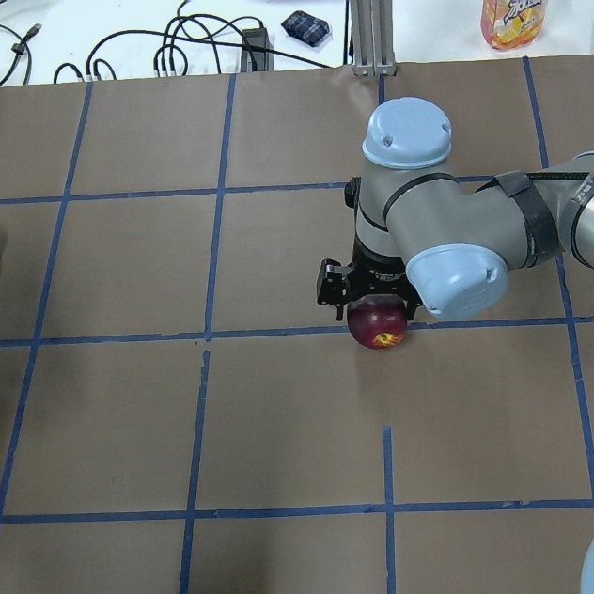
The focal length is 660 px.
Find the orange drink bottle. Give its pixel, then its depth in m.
(505, 24), 1.149 m
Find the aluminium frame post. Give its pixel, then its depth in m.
(371, 21), 0.977 m
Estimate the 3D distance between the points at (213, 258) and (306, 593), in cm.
47.5
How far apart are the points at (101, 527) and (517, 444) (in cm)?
51.6
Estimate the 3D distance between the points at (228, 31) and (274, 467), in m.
0.858
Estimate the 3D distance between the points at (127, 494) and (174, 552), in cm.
9.5
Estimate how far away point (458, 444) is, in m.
0.812
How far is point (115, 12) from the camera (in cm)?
128.7
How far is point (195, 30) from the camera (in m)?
1.237
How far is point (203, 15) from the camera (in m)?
1.264
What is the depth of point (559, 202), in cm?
54.4
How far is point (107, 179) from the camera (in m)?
1.014
